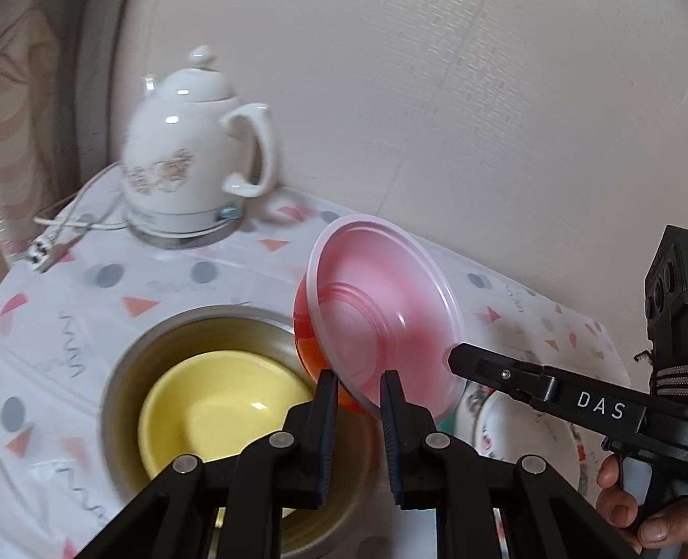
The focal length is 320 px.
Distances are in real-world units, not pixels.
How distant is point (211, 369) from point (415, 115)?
1.201 feet

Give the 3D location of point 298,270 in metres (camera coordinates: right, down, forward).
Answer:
(-0.049, -0.010, 0.337)

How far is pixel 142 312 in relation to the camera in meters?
0.24

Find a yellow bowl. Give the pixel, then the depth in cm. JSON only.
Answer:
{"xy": [216, 410], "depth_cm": 20.6}

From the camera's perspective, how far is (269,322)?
0.725ft

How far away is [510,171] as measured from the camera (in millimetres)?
397

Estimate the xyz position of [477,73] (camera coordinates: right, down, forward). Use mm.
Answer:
(163, -262, 308)

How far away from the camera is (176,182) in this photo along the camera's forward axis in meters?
0.25

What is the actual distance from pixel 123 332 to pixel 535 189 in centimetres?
55.1

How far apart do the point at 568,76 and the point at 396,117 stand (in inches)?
10.15

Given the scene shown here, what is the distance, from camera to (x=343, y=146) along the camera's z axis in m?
0.40

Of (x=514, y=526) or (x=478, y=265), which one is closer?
(x=514, y=526)

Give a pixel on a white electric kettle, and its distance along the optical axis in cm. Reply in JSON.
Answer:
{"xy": [190, 154], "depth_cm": 24.4}

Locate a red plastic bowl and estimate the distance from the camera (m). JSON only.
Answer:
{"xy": [385, 308], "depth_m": 0.206}

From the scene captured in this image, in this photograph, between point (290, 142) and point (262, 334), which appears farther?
point (290, 142)

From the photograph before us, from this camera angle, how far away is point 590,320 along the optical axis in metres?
0.52

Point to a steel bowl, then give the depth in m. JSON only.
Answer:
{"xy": [154, 344], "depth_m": 0.178}

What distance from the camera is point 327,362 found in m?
0.12

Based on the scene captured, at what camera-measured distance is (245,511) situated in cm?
5.0

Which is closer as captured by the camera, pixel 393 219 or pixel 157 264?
pixel 157 264

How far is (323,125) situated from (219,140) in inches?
6.61
